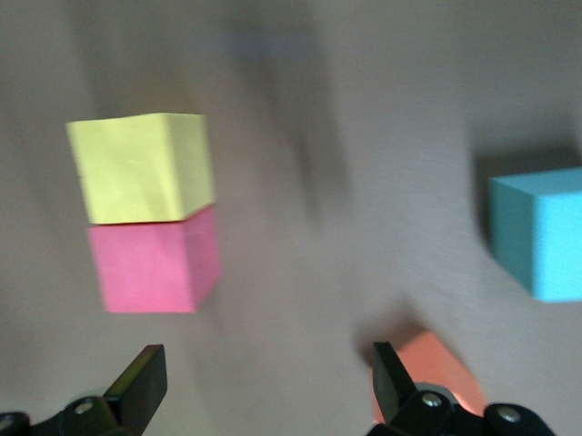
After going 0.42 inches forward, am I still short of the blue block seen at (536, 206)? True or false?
true
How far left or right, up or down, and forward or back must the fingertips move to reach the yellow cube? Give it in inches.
left by 3.0 inches, up by 3.3 inches, forward by 2.0 inches
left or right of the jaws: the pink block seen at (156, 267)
left
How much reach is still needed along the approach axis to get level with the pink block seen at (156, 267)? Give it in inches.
about 2.3 inches
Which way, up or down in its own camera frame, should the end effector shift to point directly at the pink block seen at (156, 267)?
up
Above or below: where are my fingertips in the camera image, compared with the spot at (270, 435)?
above
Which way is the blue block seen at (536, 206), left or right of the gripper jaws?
right
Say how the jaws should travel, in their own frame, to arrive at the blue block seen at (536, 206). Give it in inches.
right by 5.4 inches, up by 2.5 inches, forward by 0.9 inches
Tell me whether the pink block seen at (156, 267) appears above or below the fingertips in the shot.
above
